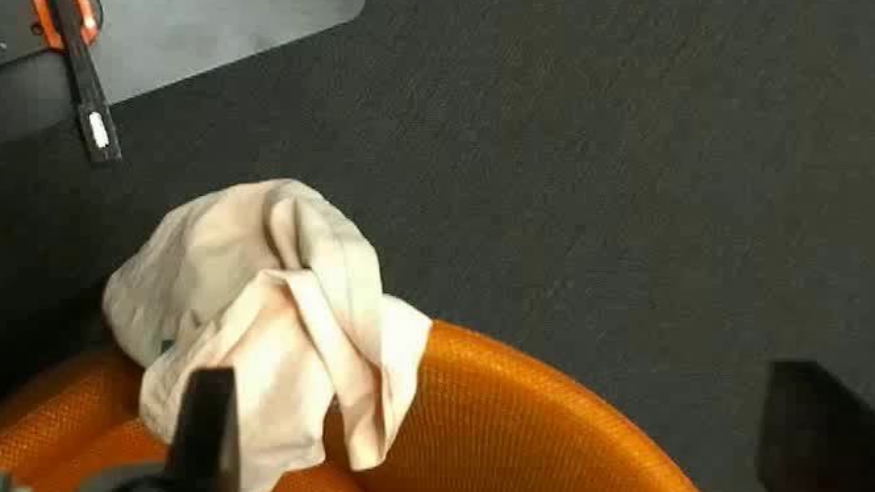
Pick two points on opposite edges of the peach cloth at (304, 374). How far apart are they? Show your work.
True size ≈ 20.7 cm
Opposite edges: (151, 236), (387, 450)
Size in pixels = √((387 − 151)² + (450 − 236)²) = 319 px
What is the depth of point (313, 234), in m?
0.553
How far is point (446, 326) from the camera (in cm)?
61.6
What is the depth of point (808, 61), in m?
1.485
